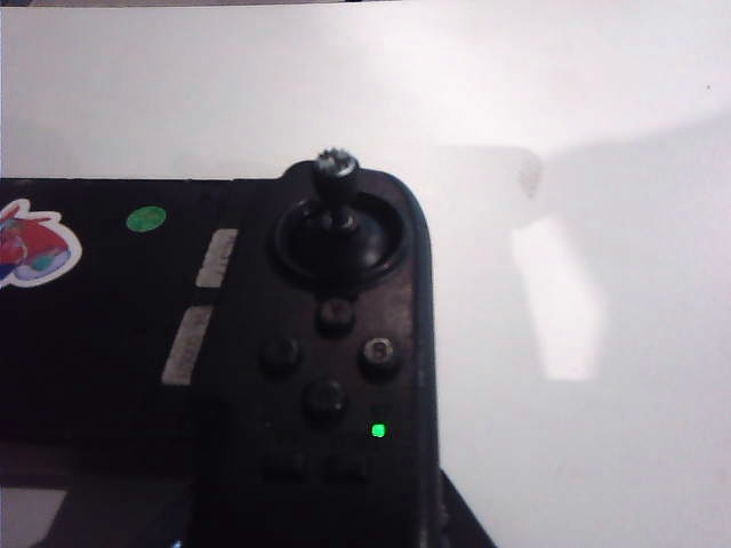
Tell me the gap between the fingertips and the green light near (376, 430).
~18 millimeters

